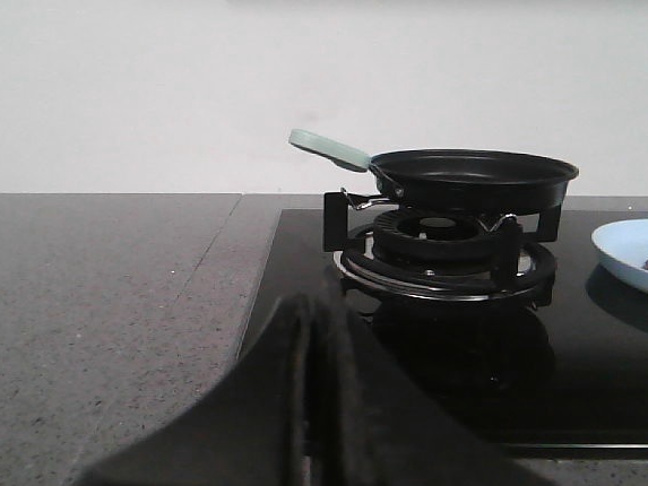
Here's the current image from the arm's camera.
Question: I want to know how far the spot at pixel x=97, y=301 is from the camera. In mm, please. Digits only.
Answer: 419

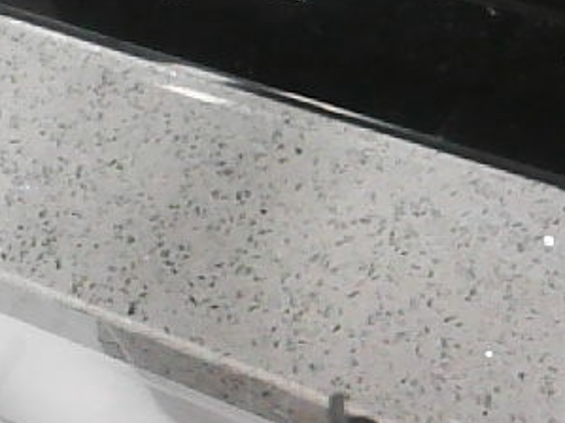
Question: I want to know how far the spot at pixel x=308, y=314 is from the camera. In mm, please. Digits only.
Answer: 256

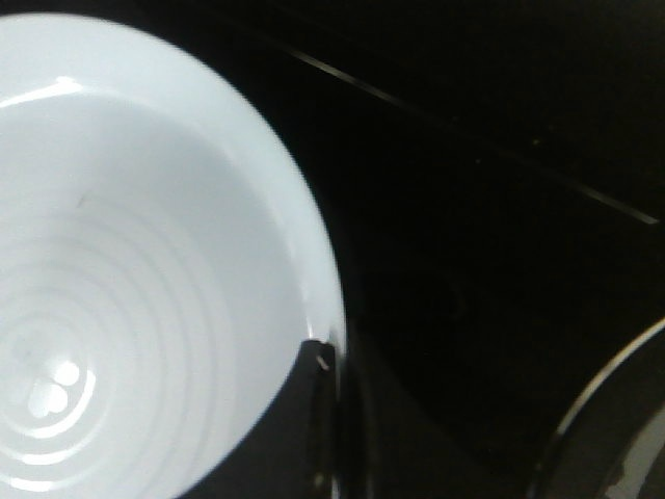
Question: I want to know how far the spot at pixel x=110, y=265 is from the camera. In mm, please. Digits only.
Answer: 138

